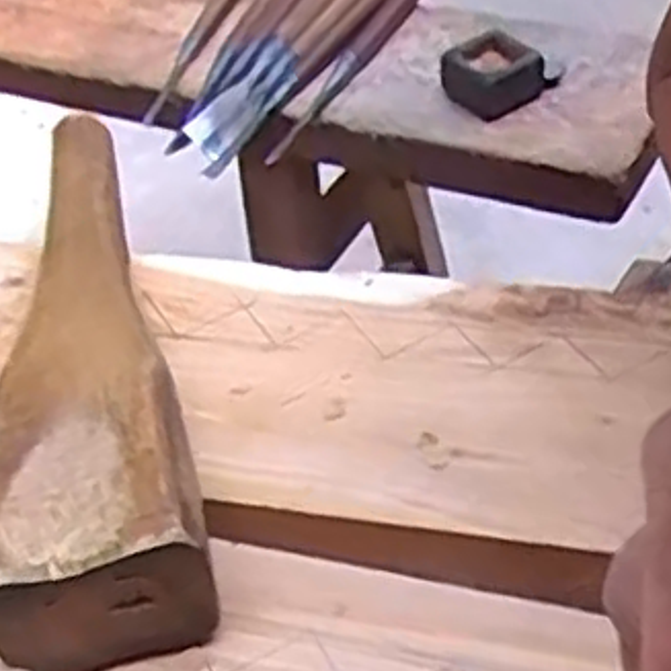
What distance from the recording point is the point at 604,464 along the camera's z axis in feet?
1.24

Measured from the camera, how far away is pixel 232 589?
357mm

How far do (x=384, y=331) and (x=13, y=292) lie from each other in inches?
6.31

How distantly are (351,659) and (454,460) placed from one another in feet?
0.28

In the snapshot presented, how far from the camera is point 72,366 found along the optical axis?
0.38m

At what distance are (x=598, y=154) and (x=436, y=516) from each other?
1.130 feet

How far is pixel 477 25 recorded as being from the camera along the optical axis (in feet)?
2.61

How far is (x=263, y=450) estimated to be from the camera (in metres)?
0.41

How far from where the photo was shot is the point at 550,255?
4.256 feet

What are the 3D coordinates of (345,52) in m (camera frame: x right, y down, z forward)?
(0.007, -0.186, 0.768)

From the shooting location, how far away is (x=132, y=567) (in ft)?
1.05

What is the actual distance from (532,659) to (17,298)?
266 mm

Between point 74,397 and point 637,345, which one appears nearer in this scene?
point 74,397

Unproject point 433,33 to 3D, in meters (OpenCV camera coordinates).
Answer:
(0.067, -0.206, 0.796)

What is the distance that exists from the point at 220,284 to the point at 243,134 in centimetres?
27.0

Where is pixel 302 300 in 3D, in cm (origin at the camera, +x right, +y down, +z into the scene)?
(-1.3, -1.4, 45.4)

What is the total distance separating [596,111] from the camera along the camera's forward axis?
696 mm

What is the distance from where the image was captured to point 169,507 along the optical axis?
0.33m

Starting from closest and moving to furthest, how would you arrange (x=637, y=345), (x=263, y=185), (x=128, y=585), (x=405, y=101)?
(x=128, y=585) → (x=637, y=345) → (x=405, y=101) → (x=263, y=185)

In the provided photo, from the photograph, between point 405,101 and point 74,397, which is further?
point 405,101

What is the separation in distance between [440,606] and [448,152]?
0.39 metres

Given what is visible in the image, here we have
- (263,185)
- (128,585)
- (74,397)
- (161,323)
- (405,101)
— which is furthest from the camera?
(263,185)

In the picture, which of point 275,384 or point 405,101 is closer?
point 275,384
